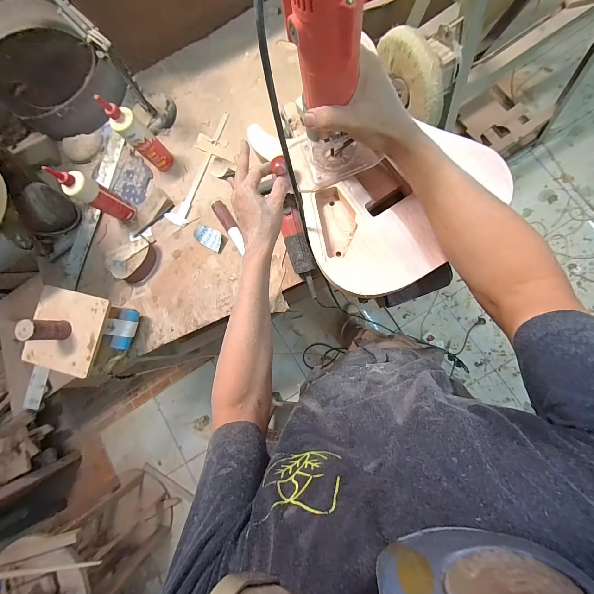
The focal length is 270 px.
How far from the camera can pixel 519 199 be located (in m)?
1.371

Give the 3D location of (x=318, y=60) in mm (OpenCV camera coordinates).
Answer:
(21, -231, 261)

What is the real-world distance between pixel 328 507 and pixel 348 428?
14.1cm

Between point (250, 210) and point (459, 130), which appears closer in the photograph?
point (250, 210)

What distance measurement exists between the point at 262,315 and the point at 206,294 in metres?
0.445

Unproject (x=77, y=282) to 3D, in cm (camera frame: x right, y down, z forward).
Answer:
(-68.3, -4.4, 82.9)

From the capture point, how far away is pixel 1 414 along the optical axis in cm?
126.8

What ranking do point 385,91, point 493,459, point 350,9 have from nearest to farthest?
point 493,459 < point 350,9 < point 385,91

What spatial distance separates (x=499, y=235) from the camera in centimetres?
29.1

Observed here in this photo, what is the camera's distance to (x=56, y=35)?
0.812 m

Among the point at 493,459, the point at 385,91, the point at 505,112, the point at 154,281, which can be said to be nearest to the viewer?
the point at 493,459

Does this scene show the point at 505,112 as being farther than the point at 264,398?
Yes

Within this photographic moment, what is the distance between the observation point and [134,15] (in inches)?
30.47

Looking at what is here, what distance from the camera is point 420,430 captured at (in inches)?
9.74

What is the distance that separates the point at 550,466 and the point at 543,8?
1.678 metres

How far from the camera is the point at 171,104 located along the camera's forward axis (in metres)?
0.861

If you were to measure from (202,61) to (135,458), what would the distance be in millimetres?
1853

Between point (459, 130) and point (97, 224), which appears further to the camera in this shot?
point (459, 130)

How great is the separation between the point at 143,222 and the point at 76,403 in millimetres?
1340

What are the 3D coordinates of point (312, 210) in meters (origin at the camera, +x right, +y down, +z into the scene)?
(0.025, -0.141, 0.432)

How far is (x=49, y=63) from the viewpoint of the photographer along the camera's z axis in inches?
33.97

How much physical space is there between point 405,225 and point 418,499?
0.341 m

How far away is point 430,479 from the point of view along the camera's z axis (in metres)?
0.194
